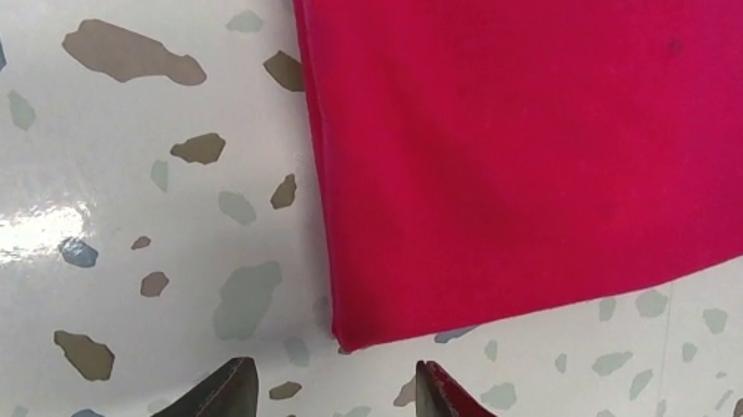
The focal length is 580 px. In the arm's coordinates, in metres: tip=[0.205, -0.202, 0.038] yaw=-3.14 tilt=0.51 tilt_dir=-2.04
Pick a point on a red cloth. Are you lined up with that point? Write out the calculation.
Red cloth: pixel (569, 110)
Going straight down, the gripper lands at: (312, 318)
Error right in the image ≈ 0.075 m
Error up in the image ≈ 0.061 m
Image right, in the arm's axes = (cos(yaw), sin(yaw)) = (cos(-3.14), sin(-3.14)) = (-1.000, -0.002)
Image up, in the arm's axes = (-sin(yaw), cos(yaw)) = (0.002, -1.000)
Move = error right × image right + error up × image up = 0.075 × (-1.000, -0.002) + 0.061 × (0.002, -1.000) = (-0.075, -0.061) m
Goal = tip + move = (0.205, -0.202) + (-0.075, -0.061) = (0.130, -0.263) m
Length of the move = √((-0.075)² + (-0.061)²) = 0.097 m
Lined up (within 0.02 m)? 0.097 ≥ 0.02, so no
